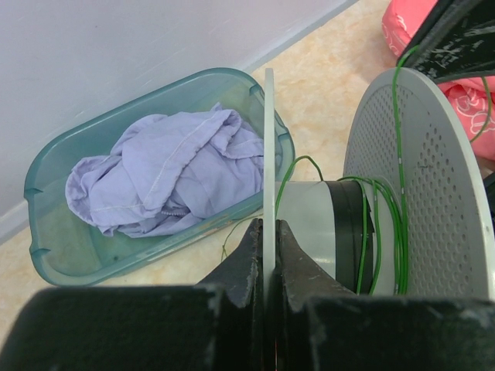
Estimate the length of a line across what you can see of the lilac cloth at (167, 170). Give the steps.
Physical span ≈ 27.6 cm
Endpoints: (76, 215), (252, 130)
Apparent span = √((252 - 76)² + (215 - 130)²) = 195 px
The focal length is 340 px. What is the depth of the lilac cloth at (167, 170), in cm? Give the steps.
Depth = focal length · physical span / apparent span = 340 · 27.6 / 195 = 48.1 cm
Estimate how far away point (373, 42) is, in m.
0.61
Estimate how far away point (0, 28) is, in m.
0.38
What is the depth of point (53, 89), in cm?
46.4
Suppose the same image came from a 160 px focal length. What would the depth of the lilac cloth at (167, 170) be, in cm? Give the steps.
Depth = focal length · physical span / apparent span = 160 · 27.6 / 195 = 22.6 cm
